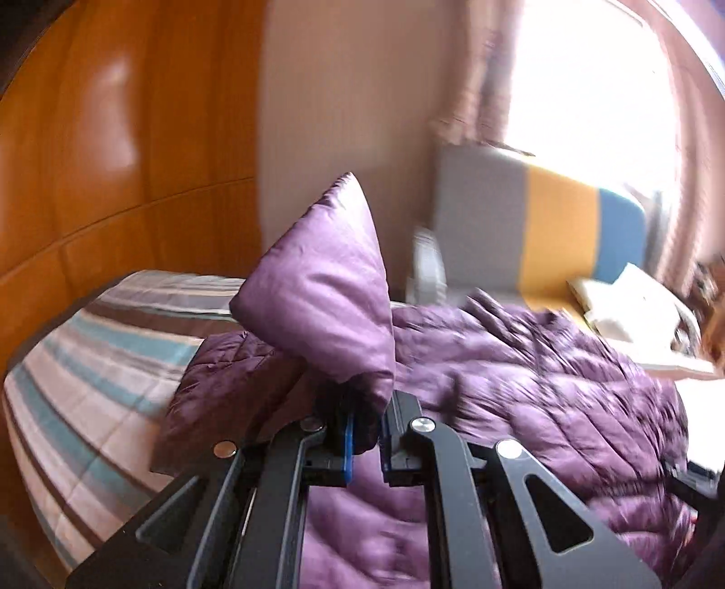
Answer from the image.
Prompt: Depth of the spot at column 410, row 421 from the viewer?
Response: Its depth is about 7.7 centimeters.

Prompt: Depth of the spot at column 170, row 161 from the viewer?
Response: Its depth is about 77.4 centimeters.

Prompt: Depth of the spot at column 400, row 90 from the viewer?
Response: Its depth is about 103.5 centimeters.

